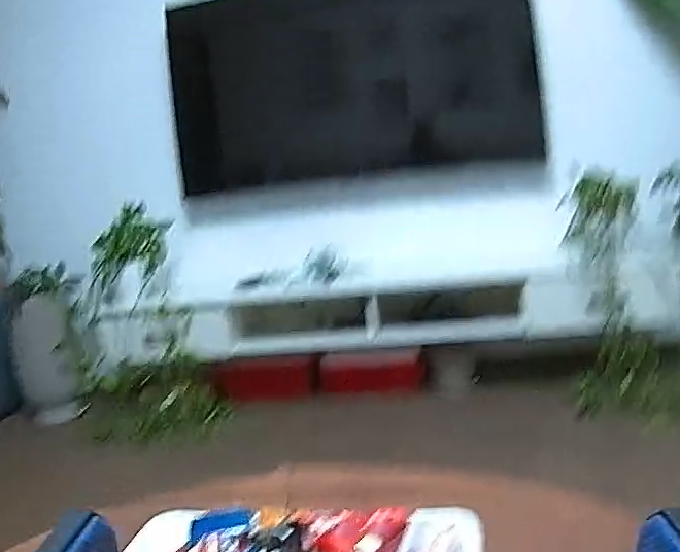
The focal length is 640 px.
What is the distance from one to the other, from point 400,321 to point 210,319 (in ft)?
2.185

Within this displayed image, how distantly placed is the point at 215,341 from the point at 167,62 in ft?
3.643

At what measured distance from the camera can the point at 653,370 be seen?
187.8 cm

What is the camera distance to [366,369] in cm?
222.8

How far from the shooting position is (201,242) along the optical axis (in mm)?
2394

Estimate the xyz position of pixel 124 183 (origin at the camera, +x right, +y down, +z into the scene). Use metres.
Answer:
(-0.859, -0.376, 2.406)

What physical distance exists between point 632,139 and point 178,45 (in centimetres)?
172.5

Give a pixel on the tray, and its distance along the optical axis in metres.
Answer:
[476, 544], 0.421 metres

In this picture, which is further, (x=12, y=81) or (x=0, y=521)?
(x=12, y=81)

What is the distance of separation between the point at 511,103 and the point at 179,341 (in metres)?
1.441

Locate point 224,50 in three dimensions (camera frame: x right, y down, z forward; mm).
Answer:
(-439, -849, 2253)

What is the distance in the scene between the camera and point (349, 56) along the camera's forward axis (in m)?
2.189

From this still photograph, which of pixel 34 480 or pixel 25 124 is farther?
pixel 25 124

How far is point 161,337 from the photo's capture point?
7.246 feet

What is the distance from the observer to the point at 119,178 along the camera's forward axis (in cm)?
240.8

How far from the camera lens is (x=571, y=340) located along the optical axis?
203.0 centimetres

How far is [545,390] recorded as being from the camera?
2.074 m
